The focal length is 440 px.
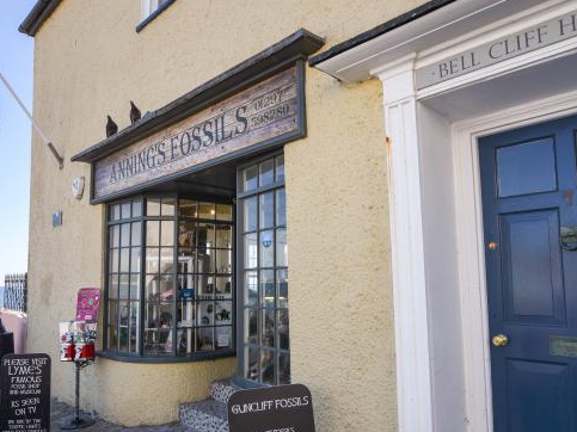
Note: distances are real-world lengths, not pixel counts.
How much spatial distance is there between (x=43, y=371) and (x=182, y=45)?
4.00m

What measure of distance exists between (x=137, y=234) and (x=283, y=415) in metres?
3.70

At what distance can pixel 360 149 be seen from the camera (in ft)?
10.3

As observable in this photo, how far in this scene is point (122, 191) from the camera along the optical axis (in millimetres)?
5641

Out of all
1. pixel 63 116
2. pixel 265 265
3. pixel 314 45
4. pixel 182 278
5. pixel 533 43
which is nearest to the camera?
pixel 533 43

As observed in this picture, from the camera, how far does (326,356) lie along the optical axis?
3180 millimetres

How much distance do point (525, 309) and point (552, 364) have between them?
344mm

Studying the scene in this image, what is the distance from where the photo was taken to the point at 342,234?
318 cm

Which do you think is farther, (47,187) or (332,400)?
(47,187)

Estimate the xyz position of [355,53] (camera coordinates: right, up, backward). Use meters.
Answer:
(0.43, 1.05, -2.92)

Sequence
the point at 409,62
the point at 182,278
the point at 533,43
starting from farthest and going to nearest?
the point at 182,278
the point at 409,62
the point at 533,43

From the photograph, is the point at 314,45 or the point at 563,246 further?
the point at 314,45

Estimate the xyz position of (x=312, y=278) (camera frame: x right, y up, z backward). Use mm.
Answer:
(179, -487, -3354)

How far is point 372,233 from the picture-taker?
300 centimetres

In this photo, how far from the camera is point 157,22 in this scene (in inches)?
215

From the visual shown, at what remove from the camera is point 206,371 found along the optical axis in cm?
536

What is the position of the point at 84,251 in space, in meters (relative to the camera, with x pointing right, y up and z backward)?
(-2.98, -0.52, -6.24)

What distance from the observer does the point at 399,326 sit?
2.72 m

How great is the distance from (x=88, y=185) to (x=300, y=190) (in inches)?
165

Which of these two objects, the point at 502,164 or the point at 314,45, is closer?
the point at 502,164

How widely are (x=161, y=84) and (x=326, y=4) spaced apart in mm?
2512

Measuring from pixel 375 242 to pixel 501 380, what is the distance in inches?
46.0

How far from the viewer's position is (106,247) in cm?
602
